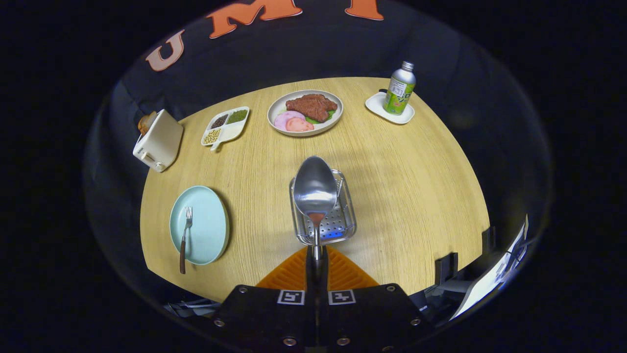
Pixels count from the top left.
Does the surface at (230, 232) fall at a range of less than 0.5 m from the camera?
Yep
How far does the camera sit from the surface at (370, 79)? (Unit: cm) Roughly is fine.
In camera coordinates, the surface at (370, 79) has a depth of 48 cm.
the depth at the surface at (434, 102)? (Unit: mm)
The camera is separated from the surface at (434, 102) by 538 mm.
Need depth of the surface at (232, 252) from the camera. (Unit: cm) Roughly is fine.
The camera sees the surface at (232, 252) at a depth of 28 cm.
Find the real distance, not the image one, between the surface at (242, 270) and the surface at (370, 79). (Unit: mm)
The segment joining the surface at (242, 270) and the surface at (370, 79) has a length of 807 mm.
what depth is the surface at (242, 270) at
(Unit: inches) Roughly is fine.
Relative to the camera, the surface at (242, 270) sits at a depth of 10 in.
